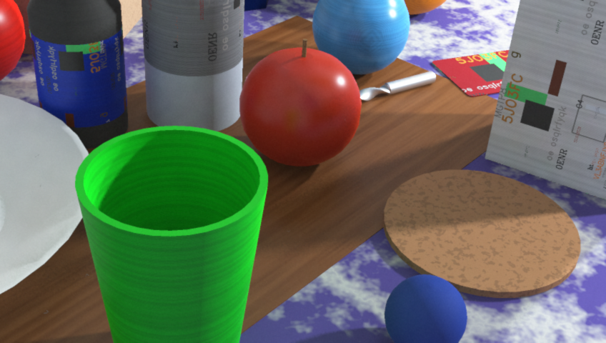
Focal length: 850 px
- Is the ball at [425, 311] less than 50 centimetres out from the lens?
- yes
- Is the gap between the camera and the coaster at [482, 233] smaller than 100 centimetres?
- yes
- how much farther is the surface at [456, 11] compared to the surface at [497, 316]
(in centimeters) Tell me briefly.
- 29.3 centimetres.
